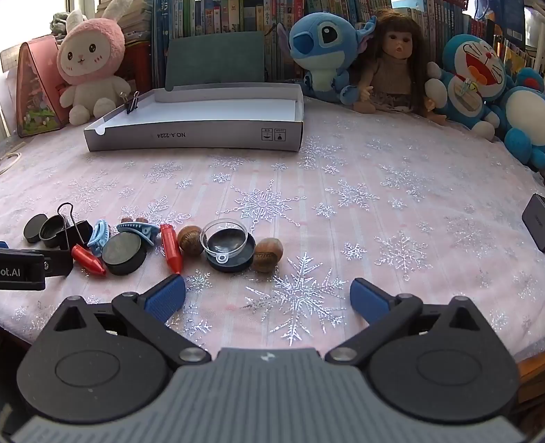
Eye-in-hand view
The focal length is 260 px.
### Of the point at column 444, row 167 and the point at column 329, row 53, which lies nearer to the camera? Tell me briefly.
The closer one is the point at column 444, row 167.

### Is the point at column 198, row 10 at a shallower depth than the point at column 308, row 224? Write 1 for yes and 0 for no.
0

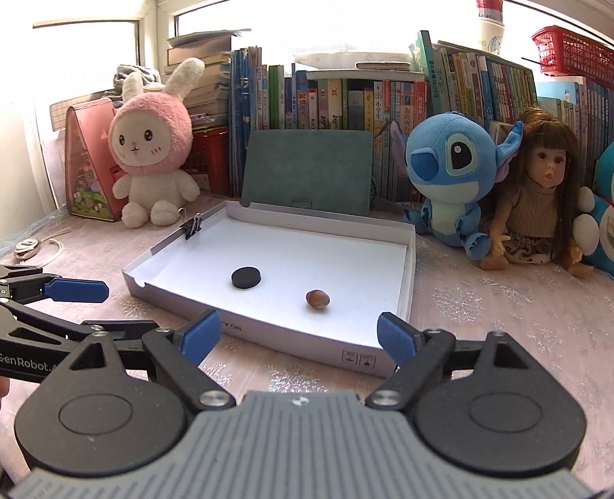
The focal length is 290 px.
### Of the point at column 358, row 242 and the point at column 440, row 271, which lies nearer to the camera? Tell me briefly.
The closer one is the point at column 440, row 271.

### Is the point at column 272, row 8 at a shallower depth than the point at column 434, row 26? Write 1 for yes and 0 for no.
0

